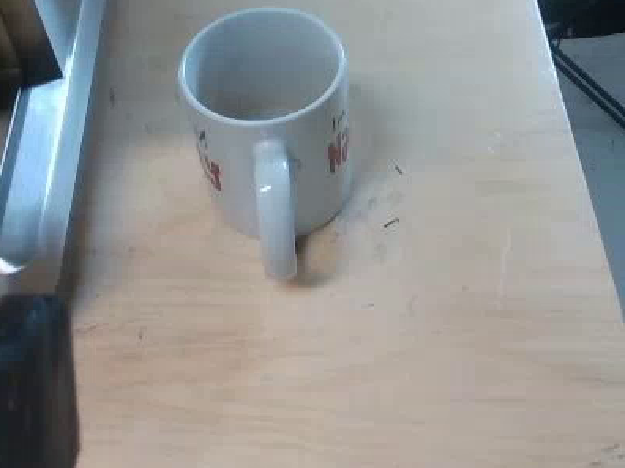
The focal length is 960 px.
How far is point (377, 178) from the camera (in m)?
0.54
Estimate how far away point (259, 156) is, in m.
0.45
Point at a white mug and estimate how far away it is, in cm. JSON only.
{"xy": [265, 70], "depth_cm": 52.2}
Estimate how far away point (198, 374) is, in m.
0.46
